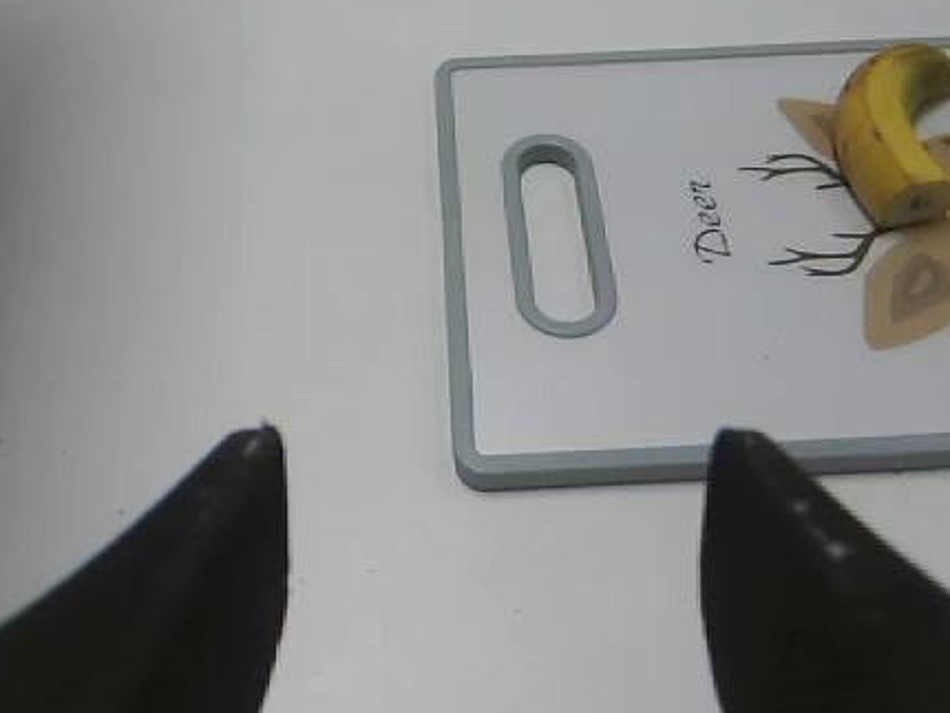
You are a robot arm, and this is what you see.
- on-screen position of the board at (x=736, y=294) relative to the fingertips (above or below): Above
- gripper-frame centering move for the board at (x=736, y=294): Right by 10 centimetres, down by 11 centimetres
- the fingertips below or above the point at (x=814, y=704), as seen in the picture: Above
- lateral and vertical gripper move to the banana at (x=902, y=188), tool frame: Right by 17 centimetres, down by 7 centimetres
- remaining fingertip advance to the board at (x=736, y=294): 30 centimetres
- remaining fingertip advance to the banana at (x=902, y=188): 31 centimetres
